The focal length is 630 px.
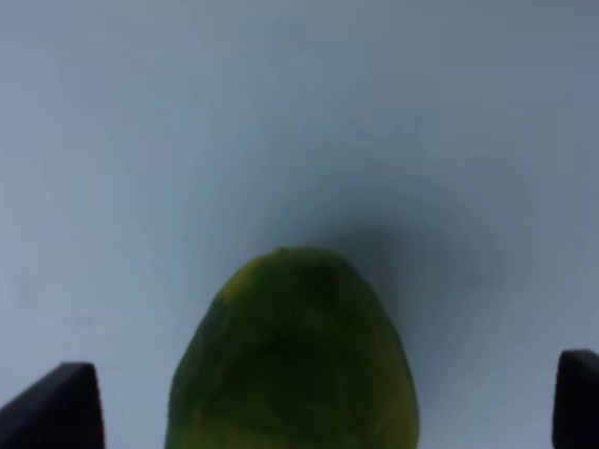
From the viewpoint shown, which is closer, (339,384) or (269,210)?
(339,384)

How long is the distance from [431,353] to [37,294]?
118mm

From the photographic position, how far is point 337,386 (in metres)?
0.127

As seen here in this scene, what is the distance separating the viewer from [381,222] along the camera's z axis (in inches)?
7.07

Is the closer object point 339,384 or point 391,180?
point 339,384

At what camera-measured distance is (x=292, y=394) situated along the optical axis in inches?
4.86

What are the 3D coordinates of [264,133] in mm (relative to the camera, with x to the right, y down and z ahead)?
(-10, -26, 180)

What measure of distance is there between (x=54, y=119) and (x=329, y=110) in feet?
0.259

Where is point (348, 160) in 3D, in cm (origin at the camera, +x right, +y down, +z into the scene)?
(1.4, -1.8, 17.9)

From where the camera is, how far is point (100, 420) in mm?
121

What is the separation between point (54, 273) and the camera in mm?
189

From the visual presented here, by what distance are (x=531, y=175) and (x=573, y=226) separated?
0.018 m

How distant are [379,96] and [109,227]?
8.7cm

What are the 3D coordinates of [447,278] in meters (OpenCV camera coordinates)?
(0.042, 0.016, 0.180)

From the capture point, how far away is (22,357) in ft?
0.631

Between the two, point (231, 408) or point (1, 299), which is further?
point (1, 299)

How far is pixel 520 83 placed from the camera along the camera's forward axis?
0.568ft

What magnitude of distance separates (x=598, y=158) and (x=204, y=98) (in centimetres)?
11.0

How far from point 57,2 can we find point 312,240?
98mm

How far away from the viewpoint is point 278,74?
178mm

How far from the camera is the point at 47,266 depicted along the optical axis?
0.189 m
